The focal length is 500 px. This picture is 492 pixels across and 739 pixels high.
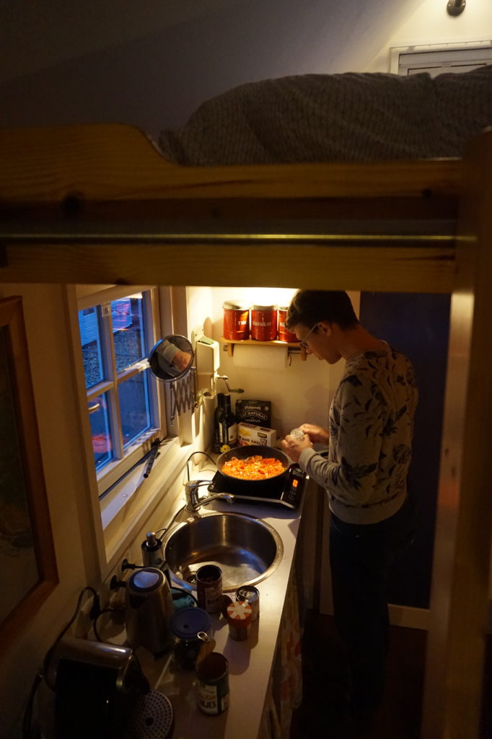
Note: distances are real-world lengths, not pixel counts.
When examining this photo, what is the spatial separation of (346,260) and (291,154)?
175mm

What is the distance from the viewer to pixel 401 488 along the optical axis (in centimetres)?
170

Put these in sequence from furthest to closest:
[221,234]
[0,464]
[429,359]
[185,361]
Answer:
1. [429,359]
2. [185,361]
3. [0,464]
4. [221,234]

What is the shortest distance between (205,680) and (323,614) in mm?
1609

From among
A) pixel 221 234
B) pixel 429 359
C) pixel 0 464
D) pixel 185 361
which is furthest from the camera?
pixel 429 359

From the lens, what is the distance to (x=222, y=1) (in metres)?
0.93

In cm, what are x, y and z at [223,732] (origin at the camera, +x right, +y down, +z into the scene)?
(-5, 79, 109)

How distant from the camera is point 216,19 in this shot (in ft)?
3.20

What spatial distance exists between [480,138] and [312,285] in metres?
0.24

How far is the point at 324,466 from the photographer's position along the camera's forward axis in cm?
163

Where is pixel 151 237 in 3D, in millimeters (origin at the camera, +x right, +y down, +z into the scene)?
(-114, -159, 601)

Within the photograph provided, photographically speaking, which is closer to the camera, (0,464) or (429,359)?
(0,464)

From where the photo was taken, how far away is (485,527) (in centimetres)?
38

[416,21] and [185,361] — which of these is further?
[416,21]

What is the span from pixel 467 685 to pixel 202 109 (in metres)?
0.70

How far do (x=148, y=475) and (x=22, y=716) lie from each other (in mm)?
857

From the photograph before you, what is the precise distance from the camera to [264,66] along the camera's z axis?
4.50 feet

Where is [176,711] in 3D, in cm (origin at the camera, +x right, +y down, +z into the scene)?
(-16, 78, 114)

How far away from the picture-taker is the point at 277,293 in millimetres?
2293

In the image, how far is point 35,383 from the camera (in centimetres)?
104

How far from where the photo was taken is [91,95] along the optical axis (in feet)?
3.09

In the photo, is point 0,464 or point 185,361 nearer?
point 0,464

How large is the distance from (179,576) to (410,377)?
1.04 metres
